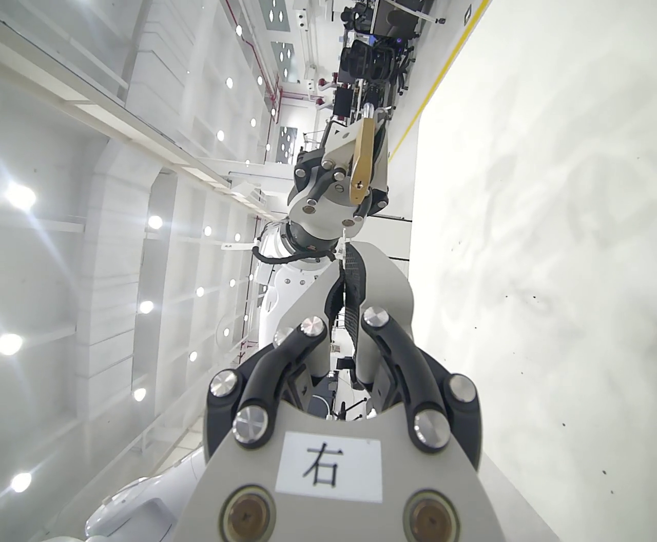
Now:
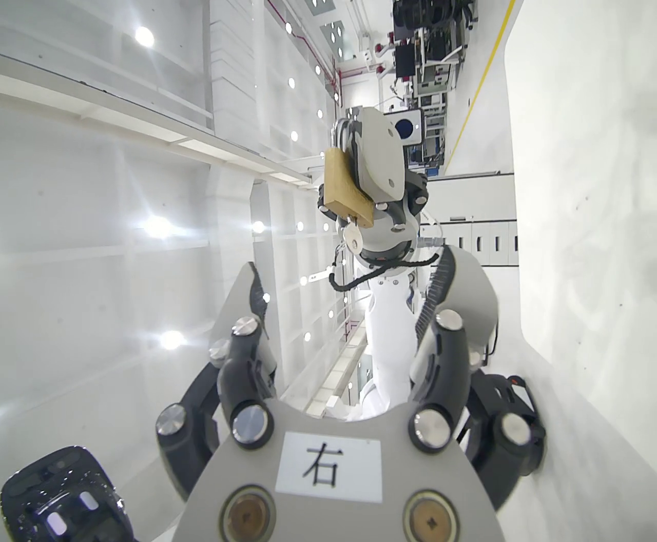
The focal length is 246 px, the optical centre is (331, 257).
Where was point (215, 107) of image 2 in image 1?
[134, 78]
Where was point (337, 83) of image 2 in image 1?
[277, 100]
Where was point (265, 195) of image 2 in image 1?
[171, 188]
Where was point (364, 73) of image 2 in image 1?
[304, 100]
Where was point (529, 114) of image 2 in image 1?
[428, 170]
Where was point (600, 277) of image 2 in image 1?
[464, 305]
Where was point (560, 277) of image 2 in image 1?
[434, 304]
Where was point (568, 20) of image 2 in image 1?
[471, 100]
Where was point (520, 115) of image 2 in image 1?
[421, 170]
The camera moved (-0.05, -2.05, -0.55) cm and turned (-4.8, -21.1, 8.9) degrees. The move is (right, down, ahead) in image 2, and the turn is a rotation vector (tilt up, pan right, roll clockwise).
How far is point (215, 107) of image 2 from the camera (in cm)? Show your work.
Match in image 1: (134, 78)
Lens distortion: too large to triangulate
Depth ≈ 378.8 cm
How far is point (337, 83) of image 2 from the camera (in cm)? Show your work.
Match in image 1: (277, 100)
Lens distortion: small
With the camera's turn undone = (277, 100) rotated by (4.8, 21.1, -8.9) degrees = (342, 78)
Parallax in x = 342 - 337 = 5 px, too small to triangulate
Depth ≈ 658.5 cm
